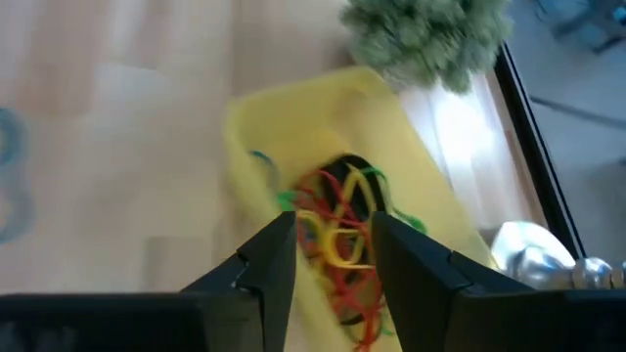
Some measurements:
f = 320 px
From the fingertips, the distance to the shallow yellow plastic bin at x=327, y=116 comes to 176 mm.
